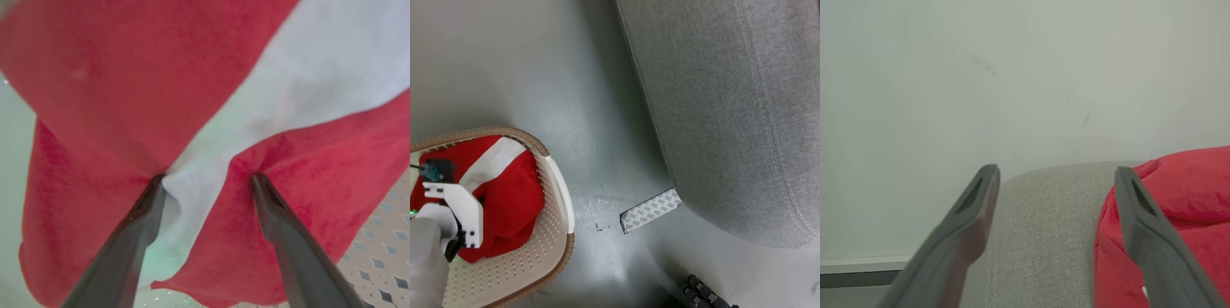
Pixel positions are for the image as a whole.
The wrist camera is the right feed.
- Quick sanity check: the pale wall located at (x=1038, y=35) more than 240 mm out from the camera? (yes/no)
- yes
- Is the camera more than 900 mm away from the point at (x=956, y=37)? (yes/no)
- no
- From the camera's viewpoint, is the seat located at (x=1043, y=240) closer in than the point at (x=1175, y=283)? (yes/no)
- no
- How far does the camera sit from the point at (x=1222, y=25) (mm)?
- 421 mm
- Tell me the distance between the camera and the point at (x=1221, y=189). [mm]
- 137 mm
